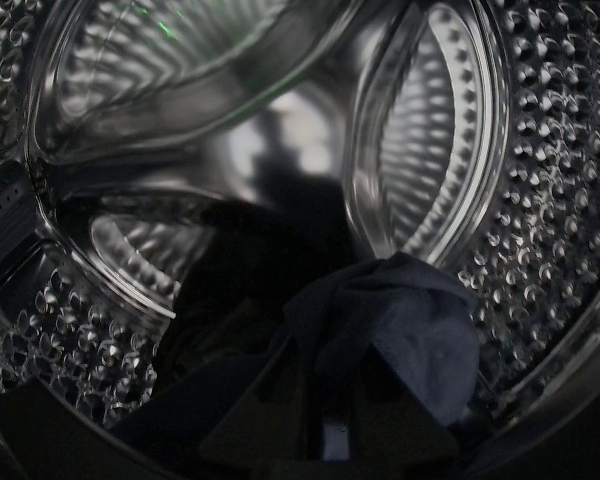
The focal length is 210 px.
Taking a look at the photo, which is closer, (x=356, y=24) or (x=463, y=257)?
(x=356, y=24)

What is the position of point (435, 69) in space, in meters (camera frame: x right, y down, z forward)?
(0.127, -0.160, 0.135)

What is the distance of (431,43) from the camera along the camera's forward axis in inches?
4.70

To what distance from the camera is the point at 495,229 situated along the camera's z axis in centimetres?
19.9

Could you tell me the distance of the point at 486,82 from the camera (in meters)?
0.140

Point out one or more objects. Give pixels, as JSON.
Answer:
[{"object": "drum", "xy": [568, 103]}]

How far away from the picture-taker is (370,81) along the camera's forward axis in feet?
0.376

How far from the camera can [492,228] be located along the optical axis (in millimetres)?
203

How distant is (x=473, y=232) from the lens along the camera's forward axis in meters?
0.230

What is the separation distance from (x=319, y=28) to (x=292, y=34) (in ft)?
0.058

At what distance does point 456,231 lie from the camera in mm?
245

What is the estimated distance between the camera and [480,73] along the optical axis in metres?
0.138

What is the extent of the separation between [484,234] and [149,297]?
0.426 metres

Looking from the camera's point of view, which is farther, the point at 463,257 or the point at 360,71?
the point at 463,257

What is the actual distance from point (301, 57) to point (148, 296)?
11.16 inches

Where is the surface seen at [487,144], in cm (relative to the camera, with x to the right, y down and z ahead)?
(23.0, -11.2, 18.2)

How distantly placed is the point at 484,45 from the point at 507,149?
0.409 ft
